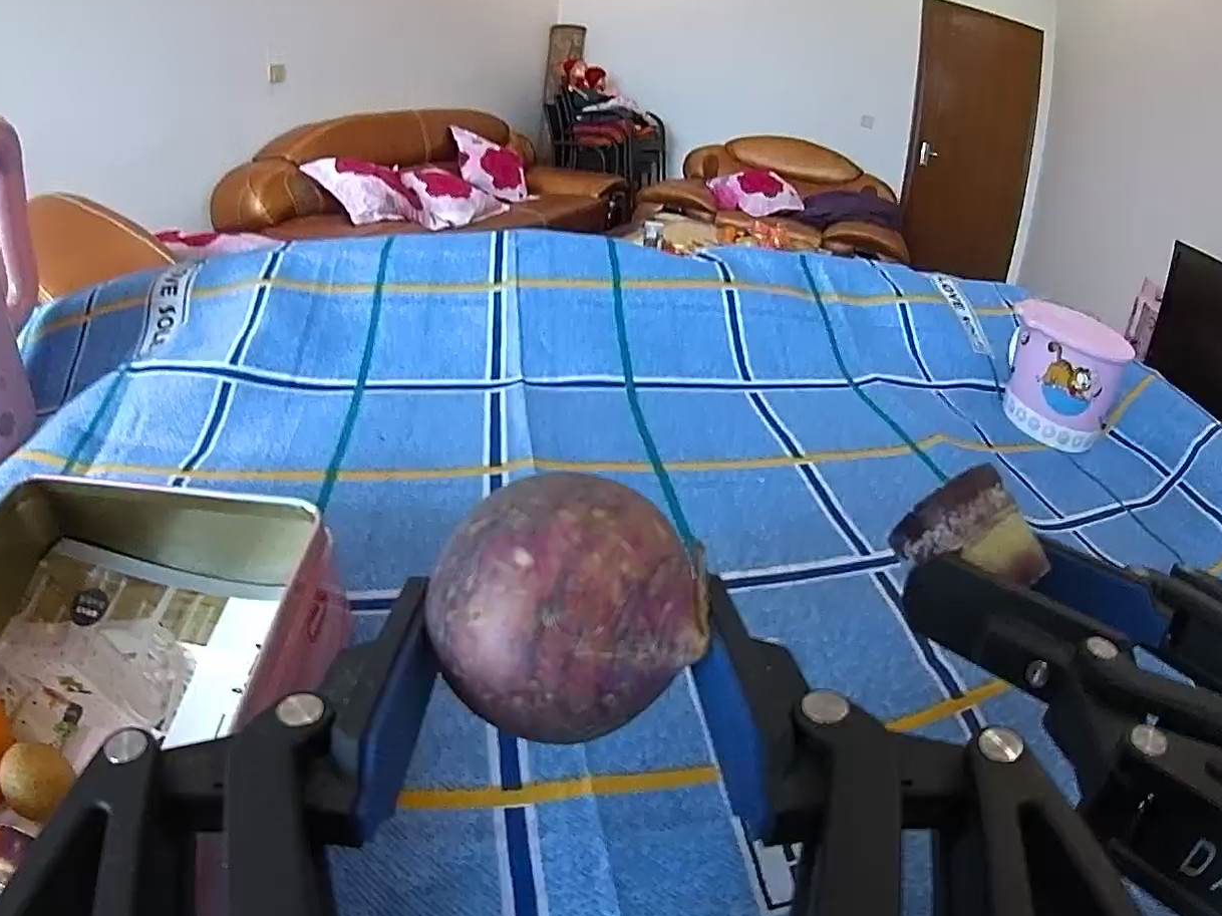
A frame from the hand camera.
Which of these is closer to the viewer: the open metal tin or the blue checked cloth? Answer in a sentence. Comparing the open metal tin with the blue checked cloth, the nearer to the camera is the open metal tin.
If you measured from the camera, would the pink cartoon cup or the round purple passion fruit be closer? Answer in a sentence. The pink cartoon cup and the round purple passion fruit differ in depth, and the closer of them is the round purple passion fruit.
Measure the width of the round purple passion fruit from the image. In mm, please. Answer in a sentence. The physical width of the round purple passion fruit comes out to 46 mm.
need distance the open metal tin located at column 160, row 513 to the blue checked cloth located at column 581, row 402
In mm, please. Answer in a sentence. The distance of the open metal tin from the blue checked cloth is about 219 mm.
